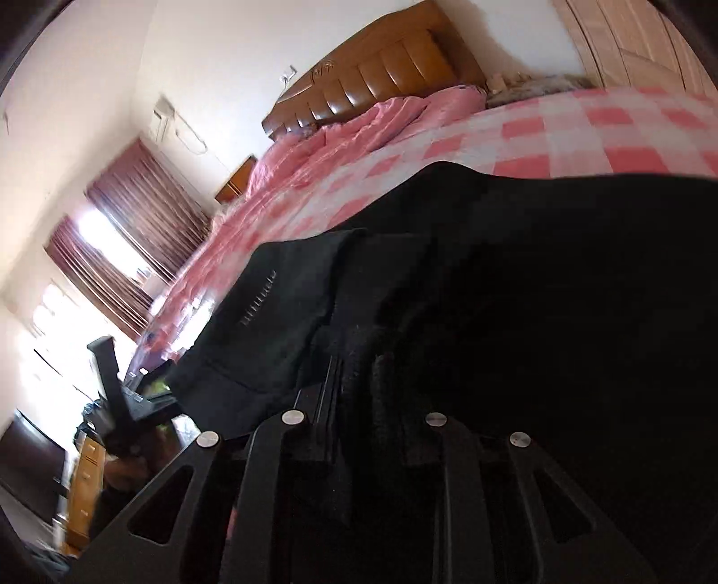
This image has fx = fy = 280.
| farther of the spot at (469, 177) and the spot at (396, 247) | spot at (469, 177) |
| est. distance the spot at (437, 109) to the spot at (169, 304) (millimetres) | 1367 |
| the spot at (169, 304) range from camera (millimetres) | 927 |
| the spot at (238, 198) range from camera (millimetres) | 3210 |
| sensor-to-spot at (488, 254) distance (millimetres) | 148 |
